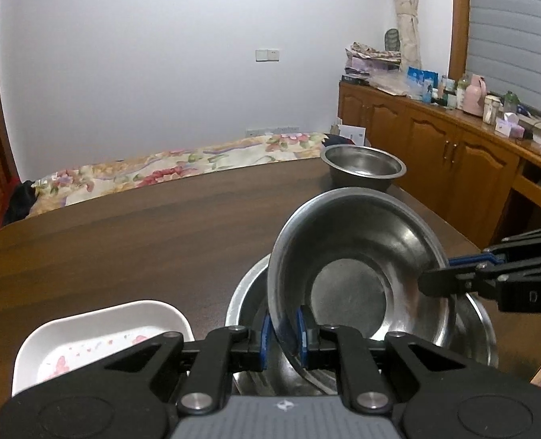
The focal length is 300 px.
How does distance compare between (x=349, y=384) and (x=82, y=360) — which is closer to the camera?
(x=349, y=384)

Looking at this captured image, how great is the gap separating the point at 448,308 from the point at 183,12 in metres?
2.07

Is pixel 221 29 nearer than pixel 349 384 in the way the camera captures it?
No

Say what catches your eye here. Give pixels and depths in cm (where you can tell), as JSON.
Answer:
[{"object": "larger bowl", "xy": [244, 300]}, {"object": "table", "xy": [124, 247], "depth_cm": 31.1}, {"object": "steel bowl", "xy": [357, 271], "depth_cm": 20.7}]

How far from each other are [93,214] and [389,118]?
173.2cm

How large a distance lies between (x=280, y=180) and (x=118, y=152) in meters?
1.81

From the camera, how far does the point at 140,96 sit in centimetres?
172.5

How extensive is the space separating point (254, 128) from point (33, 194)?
5.112 ft

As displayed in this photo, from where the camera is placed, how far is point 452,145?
4.093 ft

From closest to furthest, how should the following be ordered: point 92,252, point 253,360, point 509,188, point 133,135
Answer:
point 253,360
point 92,252
point 509,188
point 133,135

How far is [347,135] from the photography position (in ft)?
6.69

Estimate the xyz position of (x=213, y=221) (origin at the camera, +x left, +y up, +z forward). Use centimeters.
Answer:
(6.8, -0.2, 35.4)

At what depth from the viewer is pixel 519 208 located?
1.02m

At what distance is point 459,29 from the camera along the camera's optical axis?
1304 mm

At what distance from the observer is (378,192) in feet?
0.65

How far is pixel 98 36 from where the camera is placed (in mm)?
1404

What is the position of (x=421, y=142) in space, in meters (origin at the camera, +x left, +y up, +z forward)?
(-0.815, 0.438, 1.451)

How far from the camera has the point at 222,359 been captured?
79 millimetres
